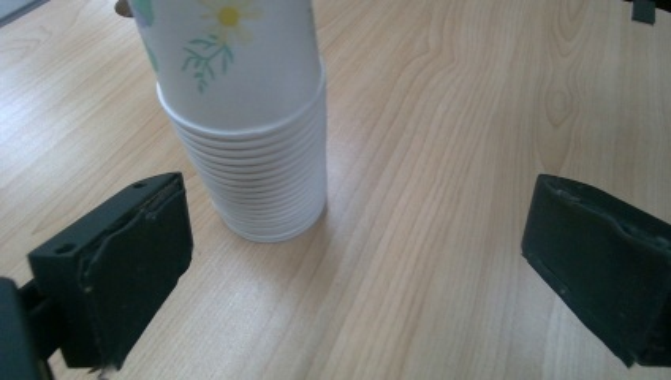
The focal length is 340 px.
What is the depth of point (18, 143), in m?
0.249
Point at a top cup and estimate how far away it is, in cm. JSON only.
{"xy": [233, 53], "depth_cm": 10.8}
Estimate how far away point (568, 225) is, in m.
0.075
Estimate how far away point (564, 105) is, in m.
0.285
